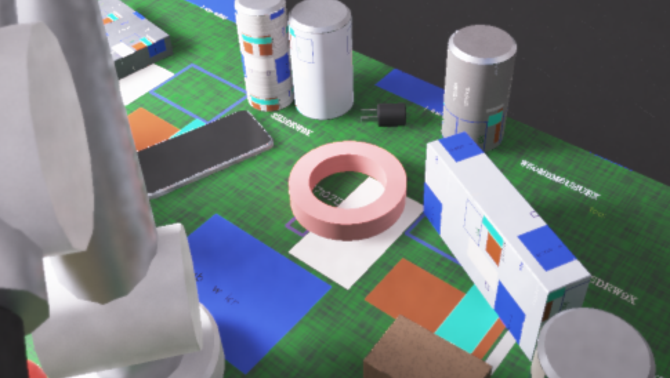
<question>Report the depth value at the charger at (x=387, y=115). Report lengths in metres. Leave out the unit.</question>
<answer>0.798</answer>
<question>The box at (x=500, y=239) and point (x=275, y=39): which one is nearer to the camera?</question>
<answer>box at (x=500, y=239)</answer>
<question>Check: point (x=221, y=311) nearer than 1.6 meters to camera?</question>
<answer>Yes.</answer>
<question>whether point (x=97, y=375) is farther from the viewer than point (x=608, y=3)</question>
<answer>No.</answer>
